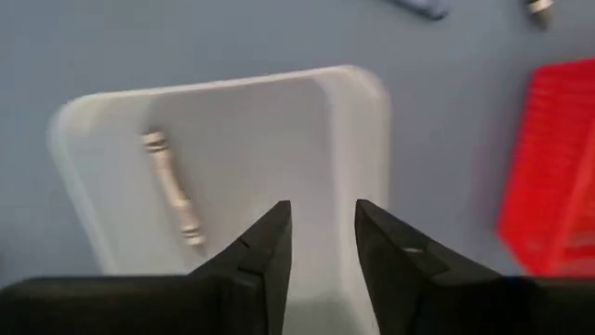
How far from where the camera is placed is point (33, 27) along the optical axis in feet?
0.51

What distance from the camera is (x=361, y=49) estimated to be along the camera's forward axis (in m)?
0.17

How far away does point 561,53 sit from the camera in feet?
0.61

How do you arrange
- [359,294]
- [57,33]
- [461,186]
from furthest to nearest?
1. [359,294]
2. [461,186]
3. [57,33]

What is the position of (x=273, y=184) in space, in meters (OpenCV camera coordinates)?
(-0.015, 0.011, 0.197)

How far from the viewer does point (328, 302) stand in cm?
23.9

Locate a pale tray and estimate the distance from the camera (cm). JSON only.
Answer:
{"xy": [271, 140], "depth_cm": 18.6}

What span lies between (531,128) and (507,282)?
19.8cm

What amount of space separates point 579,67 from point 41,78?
11.36 inches

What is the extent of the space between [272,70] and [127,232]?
0.14 metres

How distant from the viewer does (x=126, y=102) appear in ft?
0.56

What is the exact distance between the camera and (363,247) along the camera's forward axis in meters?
0.10

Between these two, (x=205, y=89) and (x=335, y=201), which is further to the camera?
(x=335, y=201)

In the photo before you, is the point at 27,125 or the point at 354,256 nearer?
the point at 27,125

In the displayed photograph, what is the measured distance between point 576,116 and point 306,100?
145mm

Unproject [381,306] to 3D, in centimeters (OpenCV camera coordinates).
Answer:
(2.4, 4.0, 8.6)

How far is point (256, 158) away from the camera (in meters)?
0.19

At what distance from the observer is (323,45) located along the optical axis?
171 millimetres
